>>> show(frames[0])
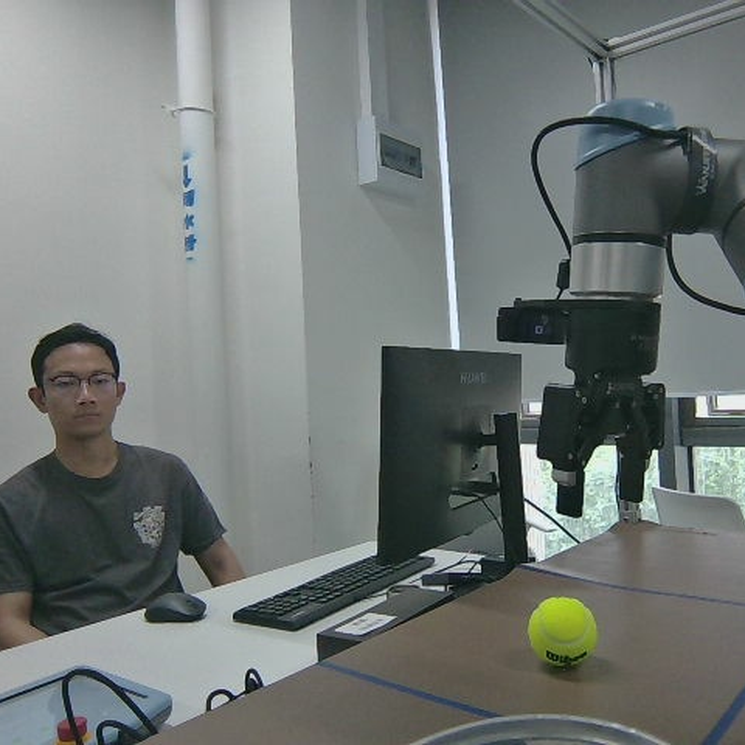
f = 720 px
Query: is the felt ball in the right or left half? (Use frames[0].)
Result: right
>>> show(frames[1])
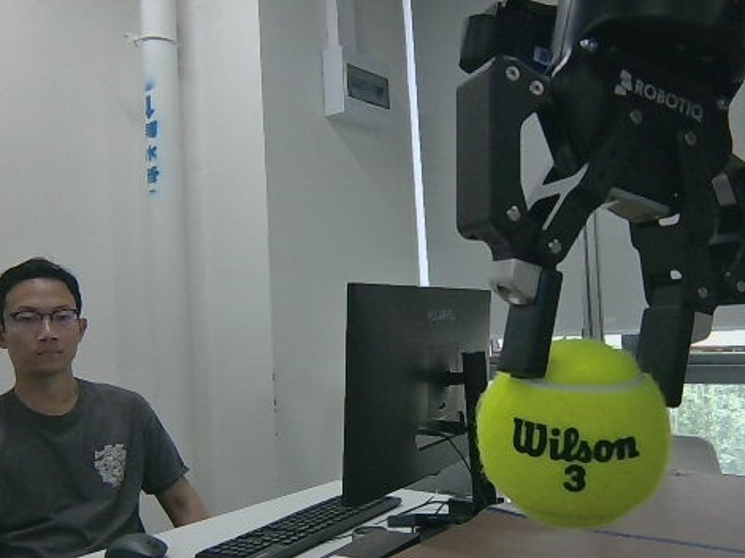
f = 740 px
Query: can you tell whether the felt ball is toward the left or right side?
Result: right
